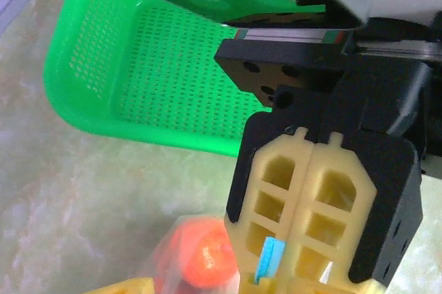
The off-center distance of the zipper located at column 268, row 258 from the gripper centerline is 1.5 centimeters right.
In the pointing direction, the distance still to close between the jaws and the zipper located at column 268, row 258 is 0.5 centimeters.
